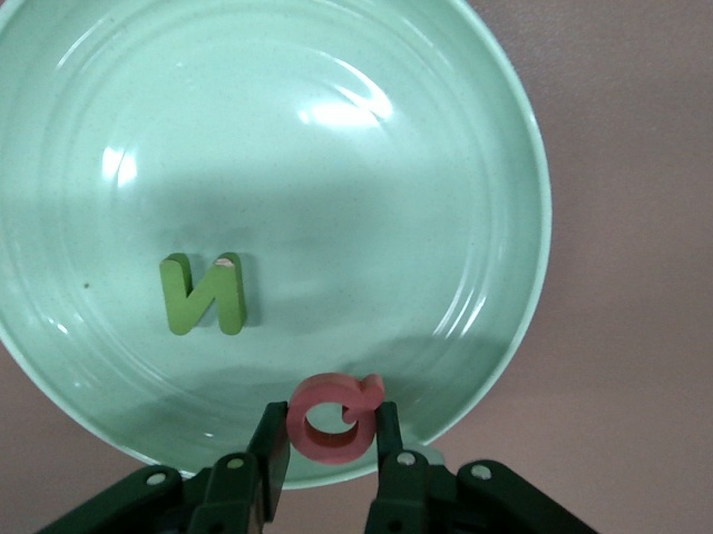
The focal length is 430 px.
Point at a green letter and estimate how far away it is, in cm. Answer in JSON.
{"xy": [221, 284], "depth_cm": 16.2}
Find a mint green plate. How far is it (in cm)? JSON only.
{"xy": [342, 144], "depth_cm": 15.5}
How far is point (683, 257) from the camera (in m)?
0.170
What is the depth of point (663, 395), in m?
0.188
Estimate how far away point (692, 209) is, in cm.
16.4
